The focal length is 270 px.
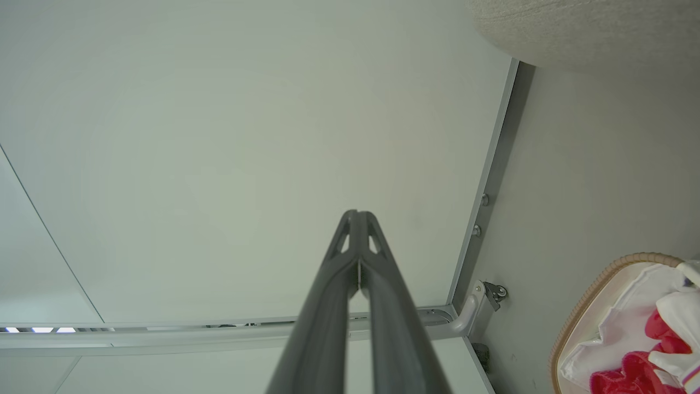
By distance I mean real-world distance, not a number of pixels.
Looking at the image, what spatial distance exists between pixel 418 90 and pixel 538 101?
0.944 ft

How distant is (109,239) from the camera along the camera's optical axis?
0.686 metres

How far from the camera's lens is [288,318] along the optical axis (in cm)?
89.7

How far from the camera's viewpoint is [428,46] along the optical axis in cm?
56.4

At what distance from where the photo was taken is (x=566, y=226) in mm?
545

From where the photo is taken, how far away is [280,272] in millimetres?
808

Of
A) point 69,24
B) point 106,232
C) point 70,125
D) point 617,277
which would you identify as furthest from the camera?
point 106,232

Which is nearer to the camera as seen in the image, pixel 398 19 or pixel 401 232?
pixel 398 19

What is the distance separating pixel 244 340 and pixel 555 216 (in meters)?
0.868

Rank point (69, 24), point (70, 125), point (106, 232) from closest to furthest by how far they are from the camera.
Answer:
point (69, 24)
point (70, 125)
point (106, 232)

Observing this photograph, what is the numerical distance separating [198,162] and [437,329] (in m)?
0.815

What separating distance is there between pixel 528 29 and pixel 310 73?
43.3 centimetres

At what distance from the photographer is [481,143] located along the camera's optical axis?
2.213ft

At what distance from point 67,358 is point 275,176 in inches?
31.02

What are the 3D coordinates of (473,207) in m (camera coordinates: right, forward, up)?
(0.356, 0.764, -0.031)

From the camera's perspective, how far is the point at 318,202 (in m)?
0.715

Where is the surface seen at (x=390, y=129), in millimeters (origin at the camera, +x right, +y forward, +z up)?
(100, 642, 161)

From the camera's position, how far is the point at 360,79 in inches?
23.06

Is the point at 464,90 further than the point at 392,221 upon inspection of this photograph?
No

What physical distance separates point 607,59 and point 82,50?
812 millimetres

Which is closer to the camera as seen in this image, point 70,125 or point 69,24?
point 69,24

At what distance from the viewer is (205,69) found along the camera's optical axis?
0.545 m

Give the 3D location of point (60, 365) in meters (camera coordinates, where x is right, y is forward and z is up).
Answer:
(-0.789, 0.673, -0.461)
